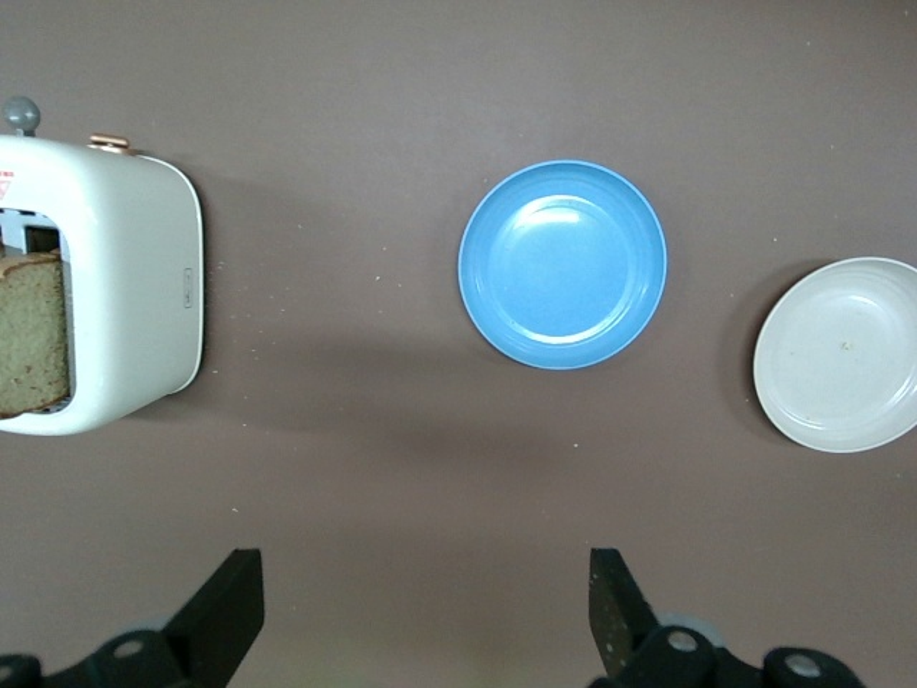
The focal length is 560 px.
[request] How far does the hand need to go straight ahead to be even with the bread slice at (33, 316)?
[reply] About 23.8 centimetres
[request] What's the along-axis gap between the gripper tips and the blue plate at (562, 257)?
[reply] About 39.3 centimetres
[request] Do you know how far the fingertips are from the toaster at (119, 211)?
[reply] About 38.9 centimetres
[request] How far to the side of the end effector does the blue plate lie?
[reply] Right by 10.7 centimetres
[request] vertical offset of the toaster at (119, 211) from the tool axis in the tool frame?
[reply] Up by 14.4 centimetres
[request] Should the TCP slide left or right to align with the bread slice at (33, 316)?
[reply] Left
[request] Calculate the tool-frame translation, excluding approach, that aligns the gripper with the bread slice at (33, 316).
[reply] Left by 30.0 centimetres; up by 6.6 centimetres
